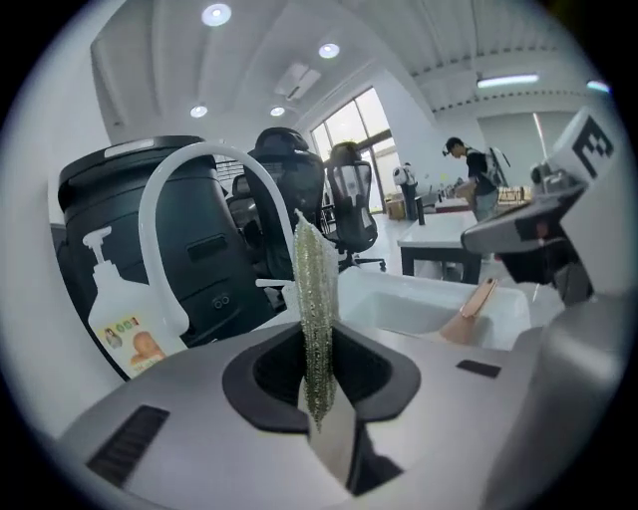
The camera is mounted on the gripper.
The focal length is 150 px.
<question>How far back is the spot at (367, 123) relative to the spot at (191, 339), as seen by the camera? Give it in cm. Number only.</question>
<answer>335.9</answer>
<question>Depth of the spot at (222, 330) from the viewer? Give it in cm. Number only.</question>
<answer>37.4</answer>
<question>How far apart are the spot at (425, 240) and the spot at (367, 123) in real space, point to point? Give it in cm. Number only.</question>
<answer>506.1</answer>
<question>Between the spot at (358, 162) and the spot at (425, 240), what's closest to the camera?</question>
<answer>spot at (425, 240)</answer>
